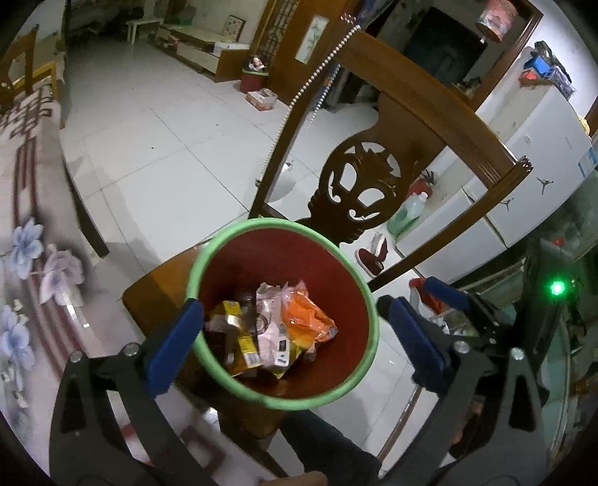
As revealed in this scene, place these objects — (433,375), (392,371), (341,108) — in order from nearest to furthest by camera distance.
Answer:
(433,375)
(392,371)
(341,108)

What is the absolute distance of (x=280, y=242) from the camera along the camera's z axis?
1.135 ft

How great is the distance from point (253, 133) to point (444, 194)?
4.418 feet

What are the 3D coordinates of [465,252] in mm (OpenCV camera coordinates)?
(1013, 105, 1109)

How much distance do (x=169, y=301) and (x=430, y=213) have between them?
1347mm

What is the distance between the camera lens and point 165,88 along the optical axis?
152.4cm

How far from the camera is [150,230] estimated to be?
0.886m

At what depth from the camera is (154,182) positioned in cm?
101.9

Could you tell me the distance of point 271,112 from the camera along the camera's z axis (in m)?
1.789

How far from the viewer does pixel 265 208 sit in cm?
56.8

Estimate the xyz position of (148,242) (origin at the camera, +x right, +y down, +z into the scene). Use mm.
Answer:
(-650, 35, 855)

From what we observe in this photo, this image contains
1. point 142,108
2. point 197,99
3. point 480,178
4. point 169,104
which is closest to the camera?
point 480,178

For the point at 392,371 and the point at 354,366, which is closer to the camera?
the point at 354,366

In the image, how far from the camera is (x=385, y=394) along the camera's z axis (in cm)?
87.6

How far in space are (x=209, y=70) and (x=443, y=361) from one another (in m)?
2.620

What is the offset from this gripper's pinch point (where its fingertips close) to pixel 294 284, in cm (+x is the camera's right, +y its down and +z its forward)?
(-0.4, 5.7, 28.8)

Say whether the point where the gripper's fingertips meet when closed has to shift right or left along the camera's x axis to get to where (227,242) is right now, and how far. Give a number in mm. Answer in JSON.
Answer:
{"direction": "left", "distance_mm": 84}

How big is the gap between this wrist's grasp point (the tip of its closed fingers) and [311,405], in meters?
0.154

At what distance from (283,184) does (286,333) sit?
14.83 inches

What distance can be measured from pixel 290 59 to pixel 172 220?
5.700ft

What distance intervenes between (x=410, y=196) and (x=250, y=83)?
168.9 centimetres

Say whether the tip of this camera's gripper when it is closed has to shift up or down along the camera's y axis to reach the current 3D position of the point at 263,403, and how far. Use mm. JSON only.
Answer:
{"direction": "down", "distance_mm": 132}

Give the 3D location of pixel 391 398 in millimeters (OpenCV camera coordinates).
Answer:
(474, 828, 871)

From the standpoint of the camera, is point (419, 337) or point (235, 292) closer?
point (419, 337)

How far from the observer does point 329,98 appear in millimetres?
2086

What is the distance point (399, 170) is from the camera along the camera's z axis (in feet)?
1.254

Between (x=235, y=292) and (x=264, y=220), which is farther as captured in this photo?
(x=235, y=292)
